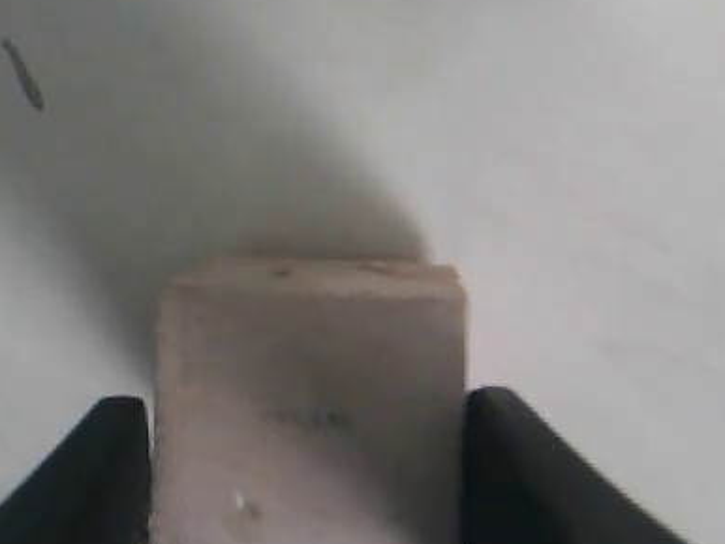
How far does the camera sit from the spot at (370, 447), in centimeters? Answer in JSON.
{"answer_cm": 10.7}

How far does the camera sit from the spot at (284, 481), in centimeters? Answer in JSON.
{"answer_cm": 10.8}

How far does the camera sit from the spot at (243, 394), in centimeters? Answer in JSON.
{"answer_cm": 10.8}

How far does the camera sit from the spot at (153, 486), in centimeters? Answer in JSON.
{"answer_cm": 11.2}

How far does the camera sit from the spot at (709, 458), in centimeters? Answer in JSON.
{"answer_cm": 16.0}

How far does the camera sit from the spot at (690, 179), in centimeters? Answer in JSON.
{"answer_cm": 15.3}

